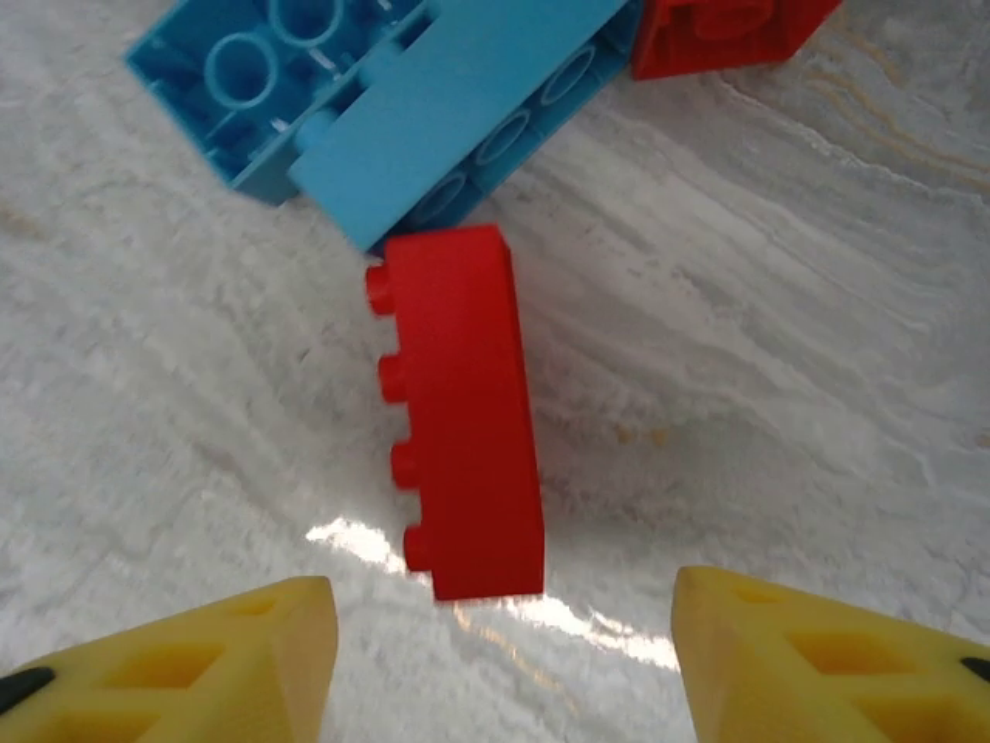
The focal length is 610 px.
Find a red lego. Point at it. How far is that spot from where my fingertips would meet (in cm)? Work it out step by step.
Where the fingertips would meet: at (504, 601), depth ≈ 9.3 cm
Red lego: at (455, 370), depth ≈ 10.1 cm
Forward = object depth − fingertip depth = 10.1 − 9.3 = 0.8 cm
Right of the fingertips ≈ -0.8 cm
Down from the fingertips ≈ -3.6 cm
Distance = √(forward² + right² + down²) = √(0.8² + (-0.8)² + (-3.6)²) = 3.8 cm
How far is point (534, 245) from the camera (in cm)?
12.8
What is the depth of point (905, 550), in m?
0.13
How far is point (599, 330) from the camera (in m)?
0.13
